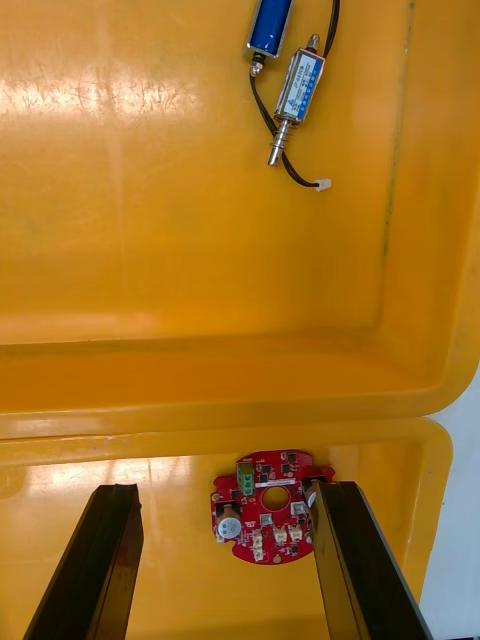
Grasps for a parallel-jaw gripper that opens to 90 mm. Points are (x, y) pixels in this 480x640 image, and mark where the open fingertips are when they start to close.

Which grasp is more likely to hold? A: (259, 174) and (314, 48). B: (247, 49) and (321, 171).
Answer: A

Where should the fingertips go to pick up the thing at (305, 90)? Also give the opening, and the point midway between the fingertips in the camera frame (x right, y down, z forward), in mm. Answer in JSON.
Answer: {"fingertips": [[263, 181], [311, 39]], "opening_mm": 70, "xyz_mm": [28, -100, 199]}

